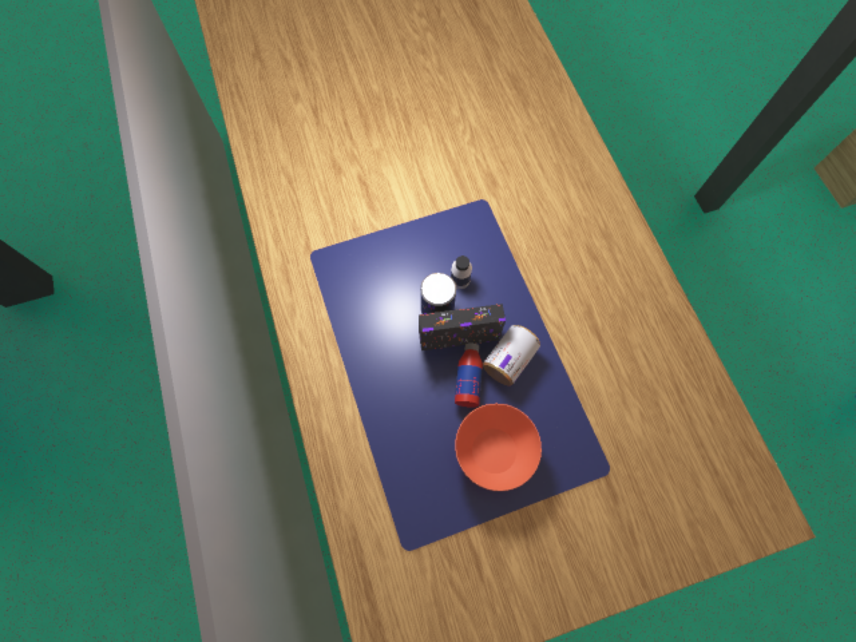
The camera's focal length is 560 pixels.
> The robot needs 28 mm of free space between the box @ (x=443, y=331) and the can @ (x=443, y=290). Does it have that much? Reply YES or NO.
NO
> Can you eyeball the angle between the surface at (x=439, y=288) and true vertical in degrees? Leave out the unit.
90
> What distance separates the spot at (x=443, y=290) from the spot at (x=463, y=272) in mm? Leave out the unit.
83
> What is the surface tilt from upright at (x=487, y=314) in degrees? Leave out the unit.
89
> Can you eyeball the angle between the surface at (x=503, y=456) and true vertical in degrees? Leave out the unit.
90
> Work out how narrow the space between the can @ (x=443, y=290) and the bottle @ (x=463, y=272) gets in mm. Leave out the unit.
29
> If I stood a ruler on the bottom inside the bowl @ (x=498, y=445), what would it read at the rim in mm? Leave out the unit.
67
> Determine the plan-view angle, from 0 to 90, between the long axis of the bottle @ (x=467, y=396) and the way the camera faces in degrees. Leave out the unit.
6
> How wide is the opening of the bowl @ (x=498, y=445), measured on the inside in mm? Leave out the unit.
162
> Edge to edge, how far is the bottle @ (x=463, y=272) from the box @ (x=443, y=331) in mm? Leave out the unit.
95
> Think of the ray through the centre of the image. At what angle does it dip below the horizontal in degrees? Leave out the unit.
69
